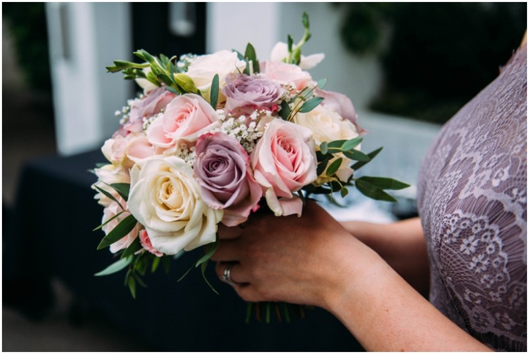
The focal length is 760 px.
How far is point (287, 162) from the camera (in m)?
0.59
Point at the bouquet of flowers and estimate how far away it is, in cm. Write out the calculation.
Position in the image: (220, 150)
Endpoints: (98, 201), (348, 98)
Apparent span = √((348 − 98)² + (201 − 98)²) = 270 px
Actual span ≈ 22.0 cm
Distance = focal length × actual span / apparent span = 760 × 22.0 / 270 = 61.9 cm
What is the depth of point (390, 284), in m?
0.58
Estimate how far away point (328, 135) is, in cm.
62.0
